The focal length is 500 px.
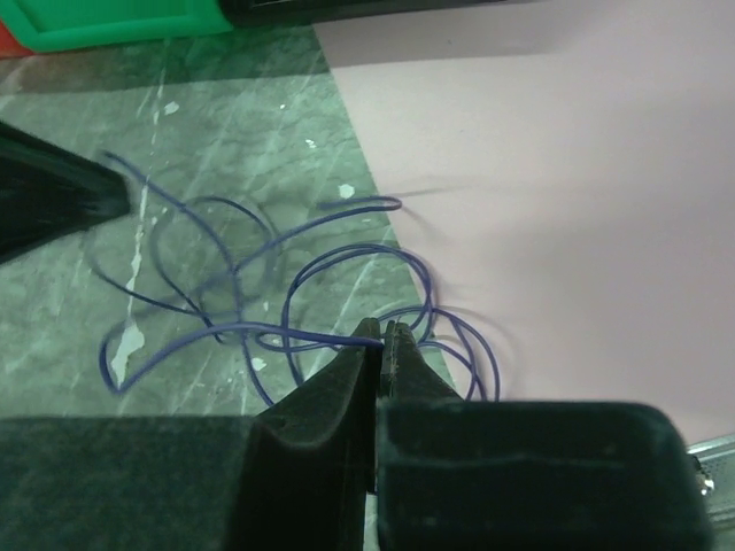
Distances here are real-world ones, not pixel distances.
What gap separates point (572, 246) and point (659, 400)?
2.64 inches

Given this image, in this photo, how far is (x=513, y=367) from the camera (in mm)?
201

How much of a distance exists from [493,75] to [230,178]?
13.6cm

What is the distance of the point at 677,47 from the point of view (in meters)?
0.18

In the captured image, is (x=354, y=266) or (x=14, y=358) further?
(x=14, y=358)

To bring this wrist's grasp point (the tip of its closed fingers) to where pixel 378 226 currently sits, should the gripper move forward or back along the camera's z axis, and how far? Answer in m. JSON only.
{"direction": "forward", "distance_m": 0.076}

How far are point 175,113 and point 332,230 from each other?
4.40 inches

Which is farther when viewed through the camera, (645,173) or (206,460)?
(645,173)

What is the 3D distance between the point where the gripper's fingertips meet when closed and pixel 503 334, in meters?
0.07

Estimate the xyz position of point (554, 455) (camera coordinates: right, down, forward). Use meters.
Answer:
(0.012, 0.011, 0.031)

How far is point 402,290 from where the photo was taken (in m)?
0.22

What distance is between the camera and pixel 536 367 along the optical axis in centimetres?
19.8

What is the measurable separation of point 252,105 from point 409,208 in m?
0.10

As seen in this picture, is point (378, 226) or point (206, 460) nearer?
point (206, 460)

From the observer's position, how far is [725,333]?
17.3 centimetres

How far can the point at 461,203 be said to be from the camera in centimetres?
21.0

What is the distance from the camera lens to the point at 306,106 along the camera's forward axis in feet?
0.79

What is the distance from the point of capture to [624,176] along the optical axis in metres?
0.19

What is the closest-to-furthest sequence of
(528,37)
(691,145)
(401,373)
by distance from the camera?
(401,373), (691,145), (528,37)

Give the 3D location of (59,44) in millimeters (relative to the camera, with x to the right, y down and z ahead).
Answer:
(-151, -114, 255)

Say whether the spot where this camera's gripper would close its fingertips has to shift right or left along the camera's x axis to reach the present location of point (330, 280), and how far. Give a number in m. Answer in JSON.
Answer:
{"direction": "left", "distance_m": 0.023}

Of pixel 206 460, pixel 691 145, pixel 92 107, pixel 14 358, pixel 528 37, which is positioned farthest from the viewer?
pixel 14 358

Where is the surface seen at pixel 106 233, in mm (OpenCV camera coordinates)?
(-144, -23, 286)

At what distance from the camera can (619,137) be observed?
0.19m

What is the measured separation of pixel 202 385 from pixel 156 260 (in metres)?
0.07

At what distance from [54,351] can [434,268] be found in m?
0.23

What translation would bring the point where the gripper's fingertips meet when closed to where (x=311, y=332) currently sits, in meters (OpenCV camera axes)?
(-0.032, 0.009, 0.088)
